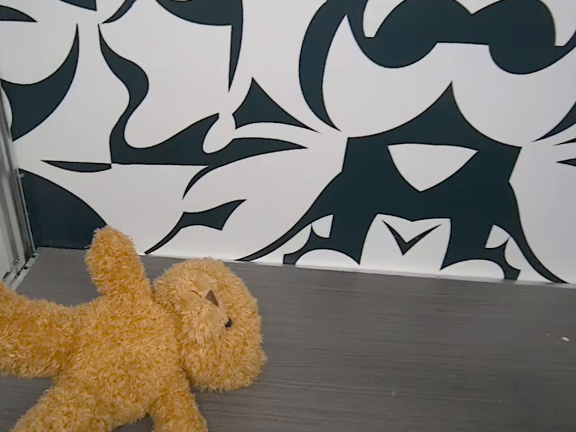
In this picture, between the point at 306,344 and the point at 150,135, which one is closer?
the point at 306,344

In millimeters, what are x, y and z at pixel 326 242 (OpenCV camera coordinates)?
(53, 41, 710)

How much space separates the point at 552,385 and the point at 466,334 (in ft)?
0.321

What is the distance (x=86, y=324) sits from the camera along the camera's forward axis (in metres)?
0.378

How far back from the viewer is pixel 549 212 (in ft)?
2.377

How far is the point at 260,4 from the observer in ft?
1.837

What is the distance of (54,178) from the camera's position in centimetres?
61.9

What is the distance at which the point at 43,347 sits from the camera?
33.6 centimetres

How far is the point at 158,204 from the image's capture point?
655 mm

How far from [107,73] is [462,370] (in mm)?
554

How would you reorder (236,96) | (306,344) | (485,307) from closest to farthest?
1. (306,344)
2. (236,96)
3. (485,307)

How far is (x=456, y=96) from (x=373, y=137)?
4.26 inches

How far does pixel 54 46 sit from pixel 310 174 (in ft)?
1.242

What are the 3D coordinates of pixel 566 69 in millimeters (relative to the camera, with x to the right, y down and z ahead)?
(332, -164, 639)

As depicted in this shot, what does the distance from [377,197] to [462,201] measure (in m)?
0.121

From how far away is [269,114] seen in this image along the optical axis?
0.618 metres

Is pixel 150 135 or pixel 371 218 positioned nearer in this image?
pixel 150 135

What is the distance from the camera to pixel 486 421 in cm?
48.7

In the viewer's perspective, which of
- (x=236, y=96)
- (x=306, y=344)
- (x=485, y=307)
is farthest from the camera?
(x=485, y=307)

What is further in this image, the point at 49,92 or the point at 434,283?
the point at 434,283

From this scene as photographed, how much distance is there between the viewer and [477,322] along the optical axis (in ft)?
2.060

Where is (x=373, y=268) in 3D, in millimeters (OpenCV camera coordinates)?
(127, 81, 736)

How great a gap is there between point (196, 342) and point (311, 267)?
1.107ft
